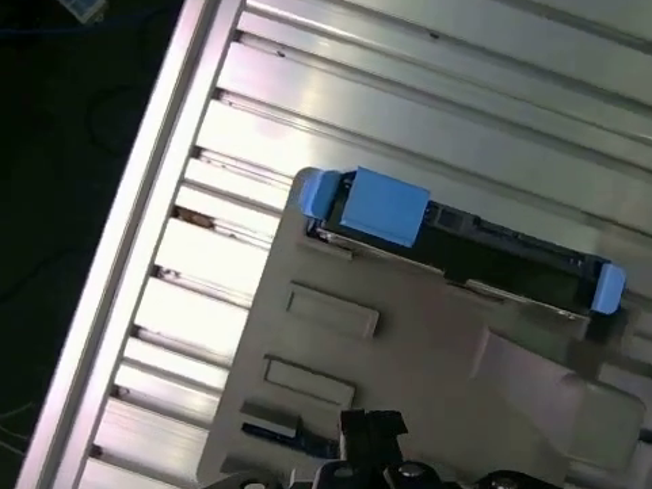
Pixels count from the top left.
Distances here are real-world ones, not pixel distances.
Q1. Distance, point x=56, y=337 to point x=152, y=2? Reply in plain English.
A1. 0.760 meters or so.

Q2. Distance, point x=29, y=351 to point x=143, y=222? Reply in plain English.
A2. 1.001 meters or so.

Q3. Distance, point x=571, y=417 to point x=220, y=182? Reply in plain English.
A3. 0.238 meters or so.

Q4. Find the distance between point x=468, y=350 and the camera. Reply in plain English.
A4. The depth is 0.331 meters.

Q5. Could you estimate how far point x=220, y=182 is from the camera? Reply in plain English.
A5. It's about 0.343 meters away.

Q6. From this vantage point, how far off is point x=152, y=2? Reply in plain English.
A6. Close to 1.162 meters.

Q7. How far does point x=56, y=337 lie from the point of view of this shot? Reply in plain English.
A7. Point x=56, y=337 sits about 1.167 meters away.

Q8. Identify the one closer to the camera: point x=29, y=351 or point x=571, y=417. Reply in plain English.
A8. Point x=571, y=417, I think.

